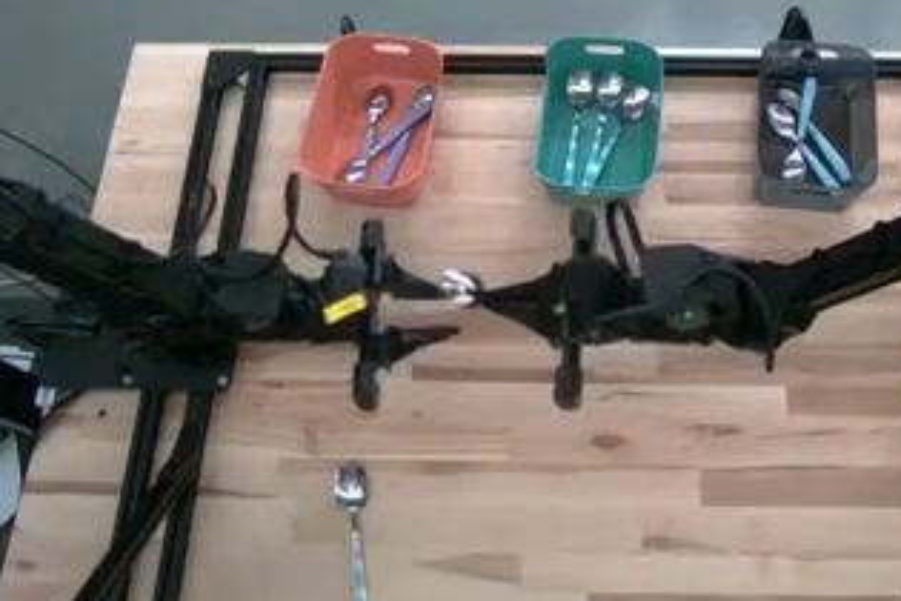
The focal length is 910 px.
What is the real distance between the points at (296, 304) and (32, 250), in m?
0.22
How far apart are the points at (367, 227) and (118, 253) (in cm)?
22.2
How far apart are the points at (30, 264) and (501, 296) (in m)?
0.42
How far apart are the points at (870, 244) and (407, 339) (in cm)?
43.2
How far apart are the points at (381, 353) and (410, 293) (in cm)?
7.7
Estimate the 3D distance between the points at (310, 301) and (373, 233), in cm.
9.0
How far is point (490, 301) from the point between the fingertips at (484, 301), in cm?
0.9
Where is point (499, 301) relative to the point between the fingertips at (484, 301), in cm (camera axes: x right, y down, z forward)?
1.4, -0.1, -1.0
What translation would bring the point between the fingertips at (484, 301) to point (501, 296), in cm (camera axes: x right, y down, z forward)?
1.7, -0.6, -0.8
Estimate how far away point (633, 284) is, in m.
0.82
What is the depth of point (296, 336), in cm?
86.7
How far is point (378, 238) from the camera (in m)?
0.90
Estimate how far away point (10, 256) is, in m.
0.79
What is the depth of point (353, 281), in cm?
82.3
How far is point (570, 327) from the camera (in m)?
0.82
